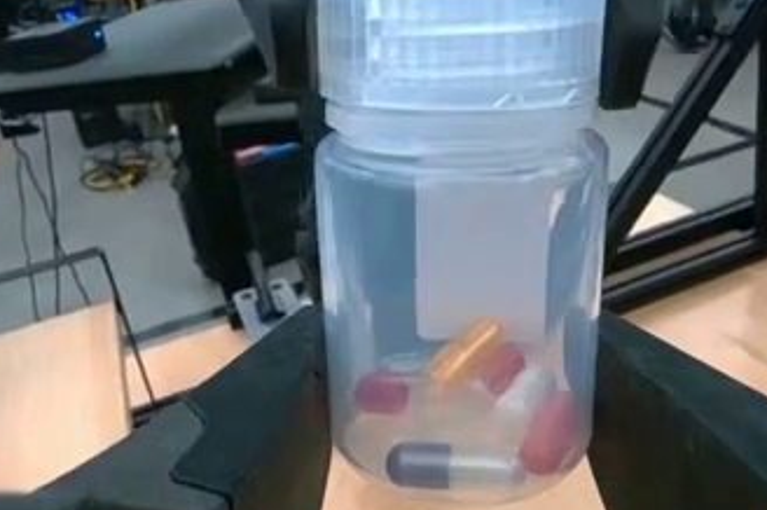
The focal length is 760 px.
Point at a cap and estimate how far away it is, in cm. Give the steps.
Position in the image: (459, 17)
Endpoints: (319, 24), (602, 24)
Apparent span = 602 - 319 = 283 px
Real span ≈ 2.9 cm
Depth = focal length · real span / apparent span = 760 · 2.9 / 283 = 7.8 cm
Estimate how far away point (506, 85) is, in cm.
7.7
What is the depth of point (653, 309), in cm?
59.9
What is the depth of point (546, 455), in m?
0.089
